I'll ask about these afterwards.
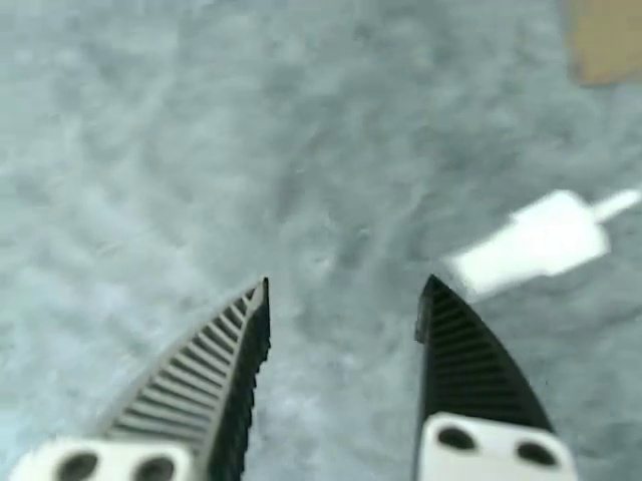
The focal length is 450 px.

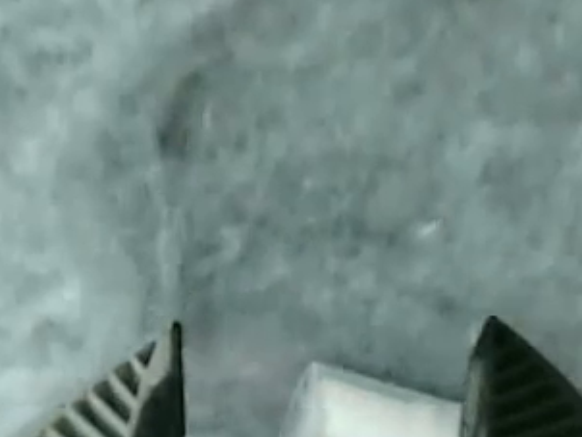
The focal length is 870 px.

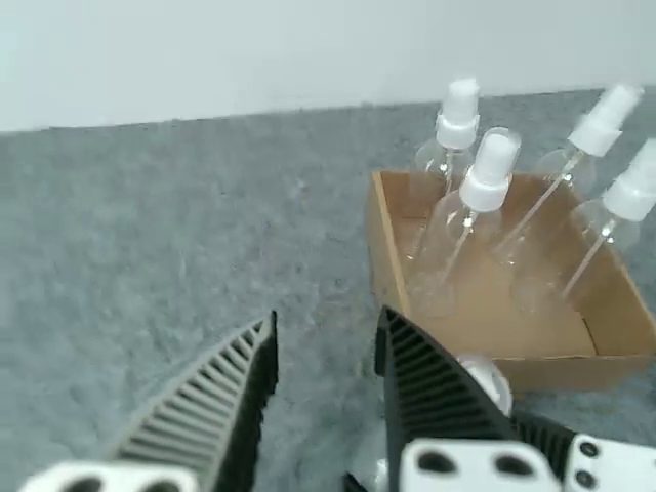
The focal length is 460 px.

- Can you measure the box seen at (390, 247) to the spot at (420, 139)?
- 23.0 centimeters
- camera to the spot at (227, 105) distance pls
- 52.9 centimeters
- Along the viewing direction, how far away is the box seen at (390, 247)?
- 32.5 centimeters
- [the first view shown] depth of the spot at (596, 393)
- 14.9 centimeters
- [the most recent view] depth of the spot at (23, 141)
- 46.9 centimeters
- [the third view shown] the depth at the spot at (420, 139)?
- 51.2 centimeters
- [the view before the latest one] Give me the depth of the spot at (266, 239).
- 12.8 centimeters
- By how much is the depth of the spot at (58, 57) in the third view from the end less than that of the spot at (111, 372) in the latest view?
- 16.0 centimeters
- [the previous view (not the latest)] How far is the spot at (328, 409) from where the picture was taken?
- 13.0 centimeters
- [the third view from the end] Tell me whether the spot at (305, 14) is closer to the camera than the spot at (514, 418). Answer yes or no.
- no
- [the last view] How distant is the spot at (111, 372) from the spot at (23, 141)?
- 29.8 centimeters
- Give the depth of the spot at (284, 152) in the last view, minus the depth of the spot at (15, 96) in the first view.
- 34.0 centimeters
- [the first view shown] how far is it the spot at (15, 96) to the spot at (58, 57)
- 2.0 centimeters
